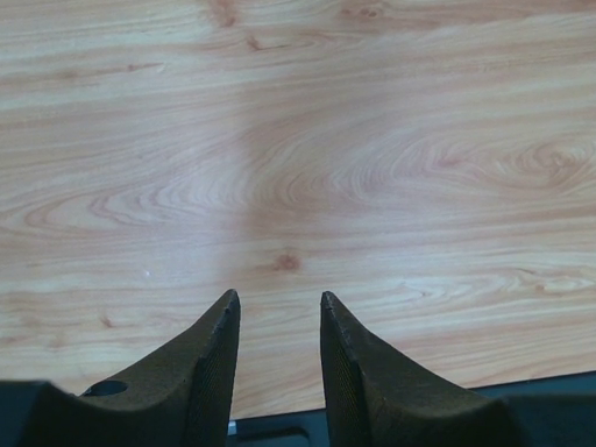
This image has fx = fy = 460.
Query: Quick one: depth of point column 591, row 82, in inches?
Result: 12.1 in
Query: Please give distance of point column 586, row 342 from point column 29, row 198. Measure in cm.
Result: 41.0 cm
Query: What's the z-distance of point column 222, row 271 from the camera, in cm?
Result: 30.6 cm
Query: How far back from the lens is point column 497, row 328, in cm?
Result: 33.5 cm
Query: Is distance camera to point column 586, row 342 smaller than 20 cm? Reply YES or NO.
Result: NO
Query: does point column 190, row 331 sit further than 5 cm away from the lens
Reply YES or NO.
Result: YES
